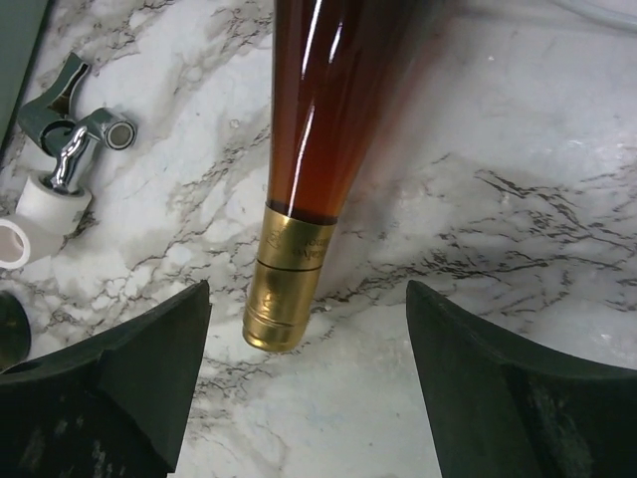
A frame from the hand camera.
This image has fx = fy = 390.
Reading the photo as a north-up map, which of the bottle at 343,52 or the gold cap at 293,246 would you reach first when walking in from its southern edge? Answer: the gold cap
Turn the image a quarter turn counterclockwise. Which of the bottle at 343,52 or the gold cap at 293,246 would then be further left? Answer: the bottle
